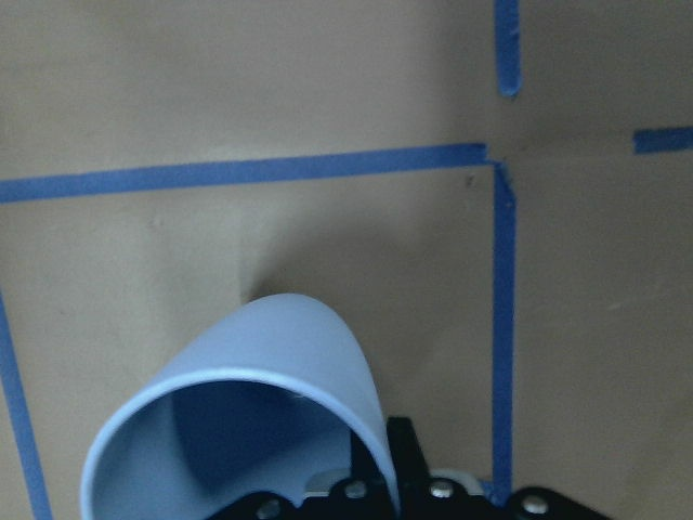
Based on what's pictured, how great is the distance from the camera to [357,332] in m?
0.236

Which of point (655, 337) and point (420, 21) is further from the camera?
point (655, 337)

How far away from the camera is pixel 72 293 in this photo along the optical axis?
232 millimetres

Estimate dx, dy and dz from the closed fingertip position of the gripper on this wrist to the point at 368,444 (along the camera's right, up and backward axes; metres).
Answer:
(-0.007, 0.011, 0.033)

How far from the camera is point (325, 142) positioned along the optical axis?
216mm

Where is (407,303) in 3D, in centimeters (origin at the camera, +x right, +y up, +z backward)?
(2.6, -2.1, -23.3)

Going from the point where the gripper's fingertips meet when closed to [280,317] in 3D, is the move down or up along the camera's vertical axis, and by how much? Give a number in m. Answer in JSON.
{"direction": "up", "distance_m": 0.037}

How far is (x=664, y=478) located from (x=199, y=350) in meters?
0.245

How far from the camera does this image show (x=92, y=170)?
0.719 ft

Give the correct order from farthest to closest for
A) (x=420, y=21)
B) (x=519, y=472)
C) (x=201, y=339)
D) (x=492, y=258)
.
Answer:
(x=519, y=472) > (x=492, y=258) > (x=420, y=21) > (x=201, y=339)

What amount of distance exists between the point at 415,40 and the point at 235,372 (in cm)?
15.3

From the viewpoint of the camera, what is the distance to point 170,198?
222 mm

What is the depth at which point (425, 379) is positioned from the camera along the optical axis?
24.2 cm

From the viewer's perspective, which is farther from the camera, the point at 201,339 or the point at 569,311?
the point at 569,311

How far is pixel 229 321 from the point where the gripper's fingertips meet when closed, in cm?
7.2

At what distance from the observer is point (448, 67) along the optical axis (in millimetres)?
209

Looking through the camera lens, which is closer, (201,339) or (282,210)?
(201,339)

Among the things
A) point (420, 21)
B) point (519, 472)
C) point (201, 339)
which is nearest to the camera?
point (201, 339)

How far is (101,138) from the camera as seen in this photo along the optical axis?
216 millimetres

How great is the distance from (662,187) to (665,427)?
12.0 centimetres

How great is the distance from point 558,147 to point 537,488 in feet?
0.503

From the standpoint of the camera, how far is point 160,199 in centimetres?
22.2

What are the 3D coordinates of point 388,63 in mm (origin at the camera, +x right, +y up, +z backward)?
(15, 82, -209)

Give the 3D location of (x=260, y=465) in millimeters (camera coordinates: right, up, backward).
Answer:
(-35, -80, -195)

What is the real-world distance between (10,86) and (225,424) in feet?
0.554

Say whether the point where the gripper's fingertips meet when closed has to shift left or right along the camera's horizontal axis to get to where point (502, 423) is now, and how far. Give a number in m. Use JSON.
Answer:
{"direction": "right", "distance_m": 0.063}

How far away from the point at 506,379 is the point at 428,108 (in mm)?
132
